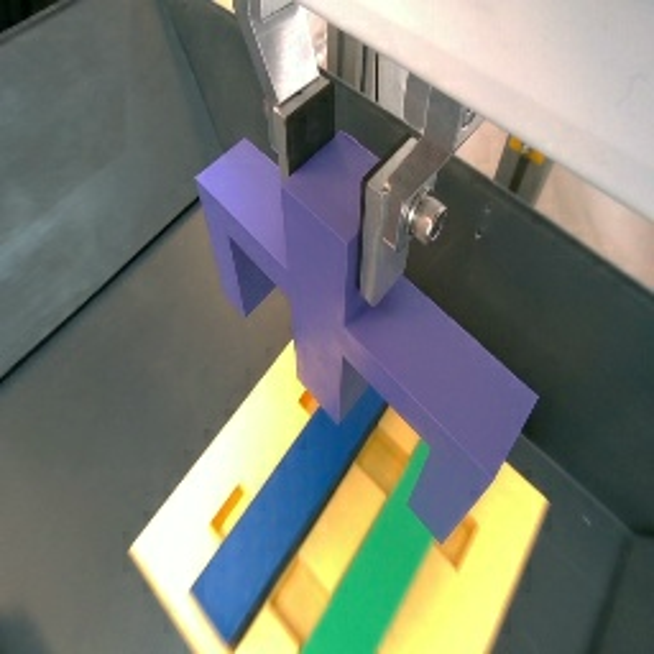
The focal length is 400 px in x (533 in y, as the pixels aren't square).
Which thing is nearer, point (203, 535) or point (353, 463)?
point (203, 535)

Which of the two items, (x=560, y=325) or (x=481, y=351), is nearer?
(x=481, y=351)

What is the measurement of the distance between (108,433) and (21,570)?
10.6 centimetres

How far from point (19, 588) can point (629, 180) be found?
0.447 m

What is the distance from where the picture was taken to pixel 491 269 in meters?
0.339

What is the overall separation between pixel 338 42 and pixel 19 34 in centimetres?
38.6

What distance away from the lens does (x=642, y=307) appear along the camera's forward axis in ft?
0.878

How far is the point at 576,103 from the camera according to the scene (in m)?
0.060

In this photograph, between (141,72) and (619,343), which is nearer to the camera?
(619,343)

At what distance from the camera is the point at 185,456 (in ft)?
1.252

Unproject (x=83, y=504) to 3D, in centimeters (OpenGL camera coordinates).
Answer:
(-21.7, -12.3, -36.3)

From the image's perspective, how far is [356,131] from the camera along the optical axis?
1.215ft

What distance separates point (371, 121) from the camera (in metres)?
0.350

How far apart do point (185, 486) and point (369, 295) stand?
0.241 m

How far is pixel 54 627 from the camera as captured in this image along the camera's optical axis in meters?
0.323

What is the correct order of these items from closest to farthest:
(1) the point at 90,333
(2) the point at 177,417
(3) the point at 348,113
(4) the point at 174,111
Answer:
(3) the point at 348,113 → (2) the point at 177,417 → (1) the point at 90,333 → (4) the point at 174,111

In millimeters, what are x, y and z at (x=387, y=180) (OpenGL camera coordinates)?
(19, 31, -112)

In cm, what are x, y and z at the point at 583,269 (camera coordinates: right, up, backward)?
(19.0, 3.1, -28.5)

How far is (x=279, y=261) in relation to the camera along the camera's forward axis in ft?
0.545

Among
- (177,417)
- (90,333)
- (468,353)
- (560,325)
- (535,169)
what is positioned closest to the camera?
(468,353)

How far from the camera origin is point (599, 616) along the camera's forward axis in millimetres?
326

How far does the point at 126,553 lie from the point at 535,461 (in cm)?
38.1

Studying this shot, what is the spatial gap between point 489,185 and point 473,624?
243 mm
